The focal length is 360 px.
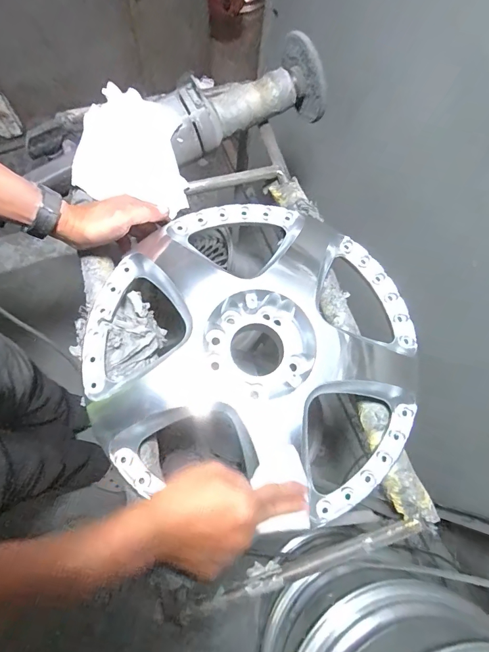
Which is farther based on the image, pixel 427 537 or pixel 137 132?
pixel 427 537

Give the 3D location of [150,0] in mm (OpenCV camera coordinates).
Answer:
(-307, -1058, 1186)

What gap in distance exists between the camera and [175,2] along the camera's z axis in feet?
3.869

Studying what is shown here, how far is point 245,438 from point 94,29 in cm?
148.4

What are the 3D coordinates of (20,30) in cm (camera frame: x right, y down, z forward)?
(-66.8, -88.1, 108.7)

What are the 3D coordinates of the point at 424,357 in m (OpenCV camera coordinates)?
(0.401, 0.071, 0.812)

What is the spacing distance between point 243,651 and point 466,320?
103.0cm

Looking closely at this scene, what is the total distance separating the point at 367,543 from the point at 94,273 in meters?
0.502

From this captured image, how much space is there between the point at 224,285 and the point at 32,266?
105.0 cm

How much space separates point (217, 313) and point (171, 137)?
0.268 metres

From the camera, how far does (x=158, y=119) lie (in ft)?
1.719

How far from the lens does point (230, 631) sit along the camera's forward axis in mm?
1003

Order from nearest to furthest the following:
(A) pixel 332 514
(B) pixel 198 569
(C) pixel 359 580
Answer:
(B) pixel 198 569
(A) pixel 332 514
(C) pixel 359 580

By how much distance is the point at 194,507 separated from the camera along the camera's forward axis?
32.0 cm

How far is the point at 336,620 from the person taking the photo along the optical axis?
2.359 feet

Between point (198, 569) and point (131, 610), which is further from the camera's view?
point (131, 610)

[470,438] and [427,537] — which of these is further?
[427,537]

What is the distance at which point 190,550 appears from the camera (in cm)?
31.8

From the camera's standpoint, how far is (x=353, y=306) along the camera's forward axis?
549 mm

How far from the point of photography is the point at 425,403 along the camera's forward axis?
2.716 ft

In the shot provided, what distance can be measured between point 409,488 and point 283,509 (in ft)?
0.624

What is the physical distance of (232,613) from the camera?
1.017 metres

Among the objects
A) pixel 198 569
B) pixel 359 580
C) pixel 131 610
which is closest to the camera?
pixel 198 569
